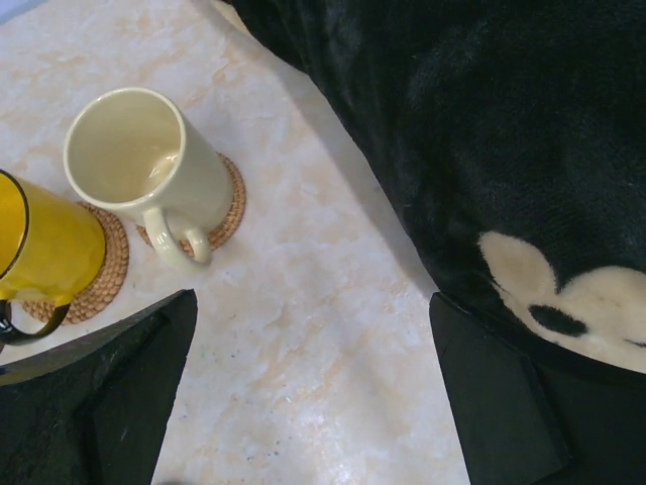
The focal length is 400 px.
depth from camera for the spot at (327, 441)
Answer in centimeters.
approximately 29.1 centimeters
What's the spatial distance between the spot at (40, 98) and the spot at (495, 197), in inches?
approximately 16.5 inches
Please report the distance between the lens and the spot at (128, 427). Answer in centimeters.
approximately 9.7 centimeters
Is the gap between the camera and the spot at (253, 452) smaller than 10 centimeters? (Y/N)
N
